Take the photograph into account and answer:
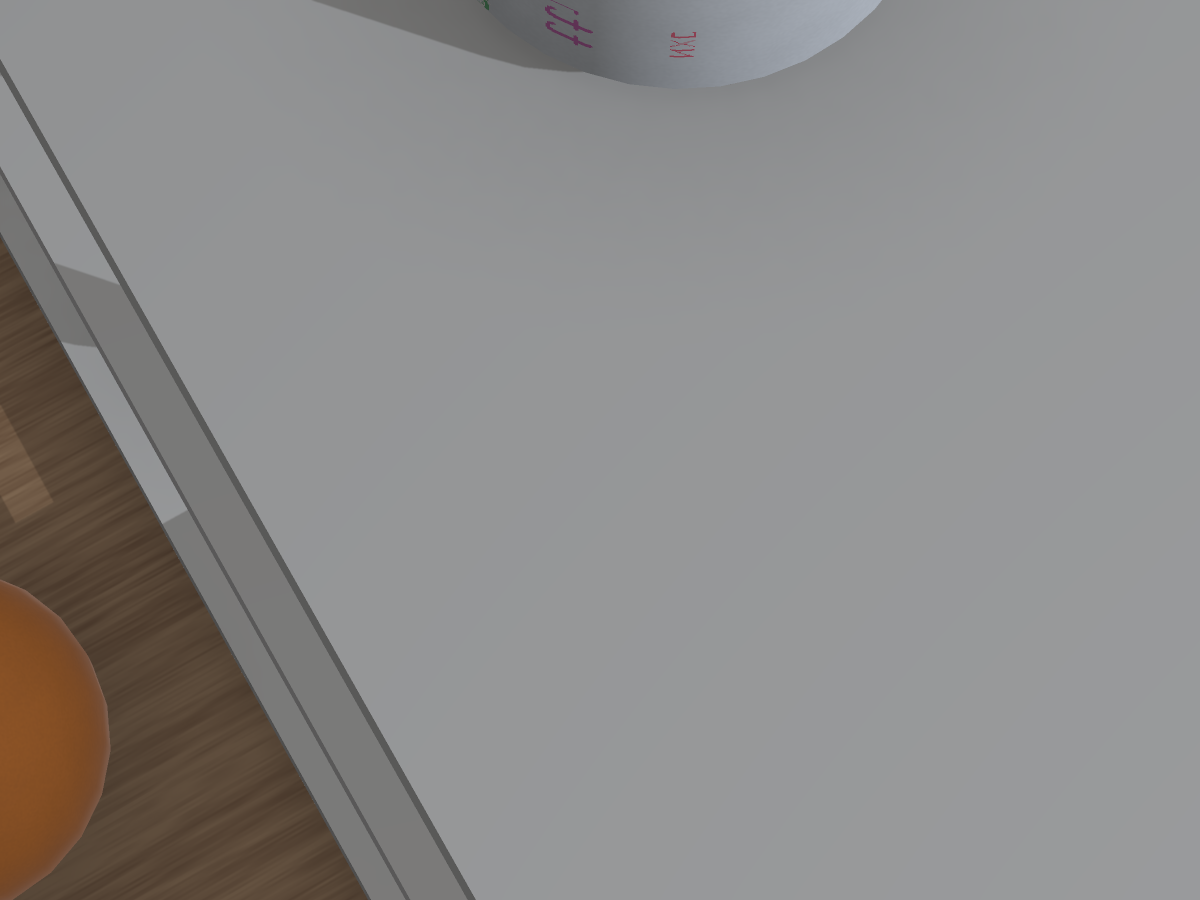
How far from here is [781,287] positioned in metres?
0.474

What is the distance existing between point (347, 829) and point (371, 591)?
0.299m

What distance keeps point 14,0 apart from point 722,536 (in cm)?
13.8

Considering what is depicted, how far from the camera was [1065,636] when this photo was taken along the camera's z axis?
18.01 inches

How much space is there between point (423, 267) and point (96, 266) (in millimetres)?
175

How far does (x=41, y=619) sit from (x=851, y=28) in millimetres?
308

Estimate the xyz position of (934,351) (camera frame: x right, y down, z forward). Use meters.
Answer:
(0.050, -0.015, 0.471)

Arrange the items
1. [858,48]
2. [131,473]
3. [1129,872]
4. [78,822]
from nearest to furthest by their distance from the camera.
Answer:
[1129,872] < [858,48] < [78,822] < [131,473]

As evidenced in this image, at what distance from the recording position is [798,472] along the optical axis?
1.525 ft

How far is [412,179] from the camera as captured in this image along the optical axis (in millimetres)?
479

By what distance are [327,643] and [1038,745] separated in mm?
104

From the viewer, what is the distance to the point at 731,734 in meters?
0.452

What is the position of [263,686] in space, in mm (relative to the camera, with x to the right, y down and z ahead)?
(-81, 57, 758)

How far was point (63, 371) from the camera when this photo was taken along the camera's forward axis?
79.8 centimetres

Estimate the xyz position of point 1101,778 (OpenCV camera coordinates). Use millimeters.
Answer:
(71, 47, 451)

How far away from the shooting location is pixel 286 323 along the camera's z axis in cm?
47.1

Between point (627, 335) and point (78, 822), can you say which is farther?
point (78, 822)

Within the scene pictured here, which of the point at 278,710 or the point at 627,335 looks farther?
the point at 278,710

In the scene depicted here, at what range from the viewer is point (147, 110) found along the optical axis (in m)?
0.482

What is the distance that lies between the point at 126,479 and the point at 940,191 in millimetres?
356

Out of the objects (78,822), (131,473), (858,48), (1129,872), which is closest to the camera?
(1129,872)

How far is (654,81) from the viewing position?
0.476 m

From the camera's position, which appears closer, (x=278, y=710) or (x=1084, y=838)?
(x=1084, y=838)
